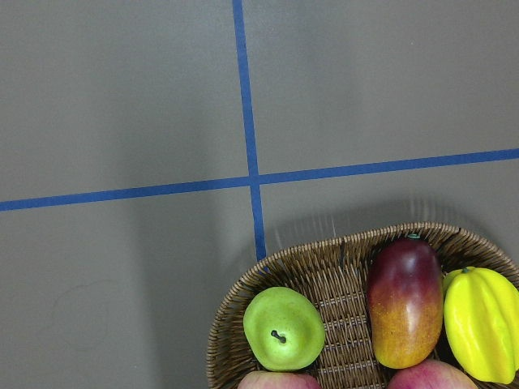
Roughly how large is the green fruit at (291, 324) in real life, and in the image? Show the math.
True size ≈ 6.9 cm
Edge pixels: (249, 344), (318, 313)
Apparent size = √((318 - 249)² + (344 - 313)²) = 76 px
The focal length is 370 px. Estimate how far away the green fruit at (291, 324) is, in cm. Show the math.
Depth = focal length · true size / apparent size = 370 · 6.9 / 76 = 33.6 cm
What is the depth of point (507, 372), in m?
0.308
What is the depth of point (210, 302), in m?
0.395
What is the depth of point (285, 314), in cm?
32.0
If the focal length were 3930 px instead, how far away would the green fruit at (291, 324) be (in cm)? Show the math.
Depth = focal length · true size / apparent size = 3930 · 6.9 / 76 = 356.8 cm
